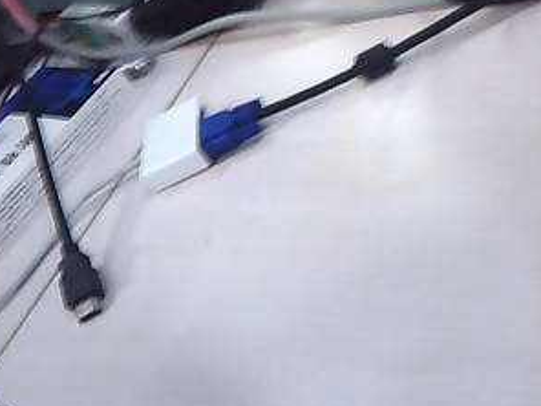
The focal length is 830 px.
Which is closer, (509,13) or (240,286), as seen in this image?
(240,286)

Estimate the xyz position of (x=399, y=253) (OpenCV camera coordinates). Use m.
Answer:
(0.057, 0.022, 0.365)

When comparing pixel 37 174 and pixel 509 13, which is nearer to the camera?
pixel 509 13

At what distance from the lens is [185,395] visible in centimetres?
36.7

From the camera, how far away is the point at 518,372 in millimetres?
294

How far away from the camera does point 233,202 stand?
0.45 meters

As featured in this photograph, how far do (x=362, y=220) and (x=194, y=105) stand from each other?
16.8 centimetres

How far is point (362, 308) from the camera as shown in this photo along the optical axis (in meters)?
0.35

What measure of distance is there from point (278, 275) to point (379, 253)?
5.2 cm

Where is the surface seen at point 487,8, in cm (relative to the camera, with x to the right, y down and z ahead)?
(12.2, -11.0, 46.6)

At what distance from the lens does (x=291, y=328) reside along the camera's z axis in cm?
36.4

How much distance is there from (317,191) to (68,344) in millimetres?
150

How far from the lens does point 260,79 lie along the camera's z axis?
0.53m

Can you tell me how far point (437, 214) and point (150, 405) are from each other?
0.507 feet

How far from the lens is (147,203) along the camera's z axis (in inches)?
19.42

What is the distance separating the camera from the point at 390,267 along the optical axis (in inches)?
14.24

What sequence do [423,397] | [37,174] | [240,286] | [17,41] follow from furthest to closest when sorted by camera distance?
[17,41], [37,174], [240,286], [423,397]

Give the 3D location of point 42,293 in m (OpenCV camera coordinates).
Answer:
(-0.128, 0.051, 0.480)

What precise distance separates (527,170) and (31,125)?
1.159 feet

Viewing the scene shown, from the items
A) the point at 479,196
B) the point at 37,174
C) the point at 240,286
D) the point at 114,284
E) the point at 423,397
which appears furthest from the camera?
the point at 37,174

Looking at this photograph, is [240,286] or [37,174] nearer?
[240,286]

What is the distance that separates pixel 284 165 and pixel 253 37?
157 millimetres

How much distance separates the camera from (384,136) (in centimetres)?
42.9
